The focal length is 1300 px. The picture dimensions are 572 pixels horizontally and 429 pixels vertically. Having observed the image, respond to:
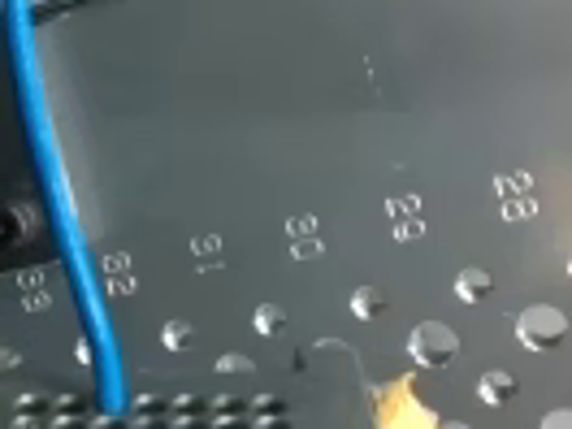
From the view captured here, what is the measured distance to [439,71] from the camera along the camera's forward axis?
244 millimetres

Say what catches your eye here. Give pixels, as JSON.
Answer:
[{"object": "blue cable", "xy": [28, 67]}]

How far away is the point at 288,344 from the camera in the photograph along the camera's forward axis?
26.0 centimetres

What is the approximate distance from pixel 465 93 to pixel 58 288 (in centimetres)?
9.2

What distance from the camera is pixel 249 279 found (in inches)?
10.20

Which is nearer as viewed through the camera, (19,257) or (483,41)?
(483,41)

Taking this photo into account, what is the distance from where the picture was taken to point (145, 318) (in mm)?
266

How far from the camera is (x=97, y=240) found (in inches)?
10.46

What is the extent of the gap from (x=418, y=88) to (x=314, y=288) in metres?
0.04

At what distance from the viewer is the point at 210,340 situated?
0.26m

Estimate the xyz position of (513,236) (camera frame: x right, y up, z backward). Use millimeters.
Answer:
(41, -4, -246)

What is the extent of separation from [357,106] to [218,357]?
0.06m

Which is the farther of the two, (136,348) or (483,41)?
(136,348)

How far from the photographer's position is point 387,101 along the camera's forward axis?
0.810ft

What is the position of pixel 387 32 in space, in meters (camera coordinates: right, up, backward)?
(0.018, 0.033, -0.245)

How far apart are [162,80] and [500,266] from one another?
0.07 m

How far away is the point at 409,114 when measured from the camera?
9.71 inches
